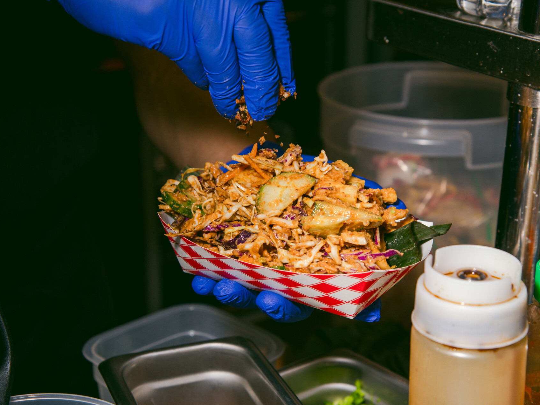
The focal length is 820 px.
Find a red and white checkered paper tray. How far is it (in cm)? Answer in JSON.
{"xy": [290, 282], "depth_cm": 57.2}
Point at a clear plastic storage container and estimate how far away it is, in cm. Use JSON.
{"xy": [174, 334], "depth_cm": 83.3}
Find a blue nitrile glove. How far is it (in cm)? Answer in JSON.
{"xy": [268, 300], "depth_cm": 58.6}
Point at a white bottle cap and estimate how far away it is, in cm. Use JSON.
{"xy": [471, 298], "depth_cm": 42.1}
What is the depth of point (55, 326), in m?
0.810
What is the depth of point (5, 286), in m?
0.759
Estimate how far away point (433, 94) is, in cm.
103.4
